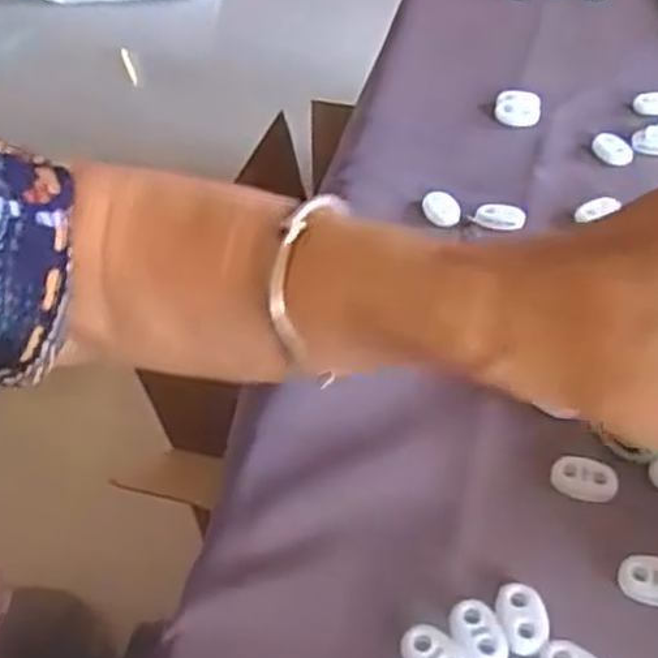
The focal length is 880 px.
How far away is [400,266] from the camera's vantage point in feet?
0.742

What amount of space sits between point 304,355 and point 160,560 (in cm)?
41.5

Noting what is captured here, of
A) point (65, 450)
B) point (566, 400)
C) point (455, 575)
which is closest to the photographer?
point (566, 400)

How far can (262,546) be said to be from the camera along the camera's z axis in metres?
0.299

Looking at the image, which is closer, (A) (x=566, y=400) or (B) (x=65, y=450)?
(A) (x=566, y=400)

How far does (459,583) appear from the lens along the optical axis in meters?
0.287

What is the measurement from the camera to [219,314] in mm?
268

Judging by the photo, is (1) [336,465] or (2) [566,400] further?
(1) [336,465]

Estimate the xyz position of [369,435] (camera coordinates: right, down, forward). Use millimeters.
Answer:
(15, 39, 324)

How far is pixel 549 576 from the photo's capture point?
0.940 feet

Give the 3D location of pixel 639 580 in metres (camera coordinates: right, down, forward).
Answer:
(0.098, 0.080, 0.278)

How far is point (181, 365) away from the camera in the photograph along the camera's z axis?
0.302 meters

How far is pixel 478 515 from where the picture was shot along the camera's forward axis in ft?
0.986

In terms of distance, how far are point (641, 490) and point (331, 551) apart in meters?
0.110

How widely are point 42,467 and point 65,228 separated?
1.300ft

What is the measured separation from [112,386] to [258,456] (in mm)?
381

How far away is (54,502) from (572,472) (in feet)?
1.418

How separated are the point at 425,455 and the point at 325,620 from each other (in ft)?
0.225

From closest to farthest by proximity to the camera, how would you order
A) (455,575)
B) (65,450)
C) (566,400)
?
(566,400), (455,575), (65,450)

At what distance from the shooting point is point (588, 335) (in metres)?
0.189

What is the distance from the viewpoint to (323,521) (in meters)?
0.303

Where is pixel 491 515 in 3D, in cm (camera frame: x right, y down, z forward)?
(5.6, 6.4, 30.0)
